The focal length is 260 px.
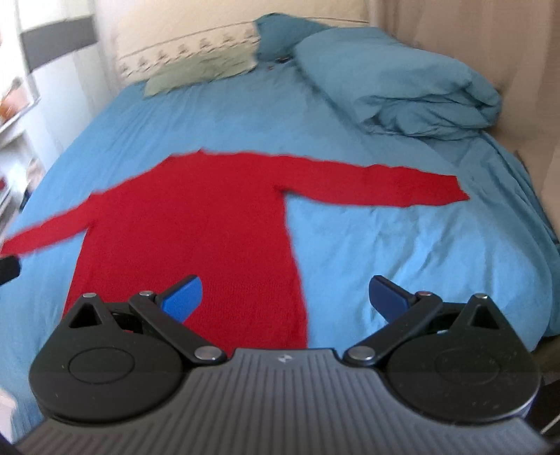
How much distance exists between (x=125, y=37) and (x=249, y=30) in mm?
904

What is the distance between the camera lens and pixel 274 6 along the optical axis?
127.5 cm

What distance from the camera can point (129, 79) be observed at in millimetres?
1406

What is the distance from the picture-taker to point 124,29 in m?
1.179

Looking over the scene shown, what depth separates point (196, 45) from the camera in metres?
1.360

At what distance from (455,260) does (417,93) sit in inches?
18.99

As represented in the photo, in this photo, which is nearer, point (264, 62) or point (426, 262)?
point (426, 262)

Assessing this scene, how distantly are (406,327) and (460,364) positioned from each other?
0.076ft

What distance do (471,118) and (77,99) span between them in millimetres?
1952

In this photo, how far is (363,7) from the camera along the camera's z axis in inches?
50.67

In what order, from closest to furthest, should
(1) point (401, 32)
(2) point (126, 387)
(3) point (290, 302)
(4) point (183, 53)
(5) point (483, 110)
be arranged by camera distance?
(2) point (126, 387), (3) point (290, 302), (5) point (483, 110), (1) point (401, 32), (4) point (183, 53)

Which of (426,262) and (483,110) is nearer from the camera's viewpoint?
(426,262)

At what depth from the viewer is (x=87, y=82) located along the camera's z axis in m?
1.150

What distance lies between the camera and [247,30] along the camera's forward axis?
4.442ft

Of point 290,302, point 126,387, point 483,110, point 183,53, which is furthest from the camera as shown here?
point 183,53

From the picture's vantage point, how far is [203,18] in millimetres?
1257

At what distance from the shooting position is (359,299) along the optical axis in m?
0.352

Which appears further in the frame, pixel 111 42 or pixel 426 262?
pixel 111 42

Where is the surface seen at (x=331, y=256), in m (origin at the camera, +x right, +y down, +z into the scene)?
(0.076, 0.053, 0.419)

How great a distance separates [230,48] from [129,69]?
74.7 cm

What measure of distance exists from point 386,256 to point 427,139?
17.94 inches

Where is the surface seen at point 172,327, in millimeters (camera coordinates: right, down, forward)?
(-34, 31, 69)

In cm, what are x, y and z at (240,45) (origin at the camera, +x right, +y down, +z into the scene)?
(-29.4, -118.3, 141.3)
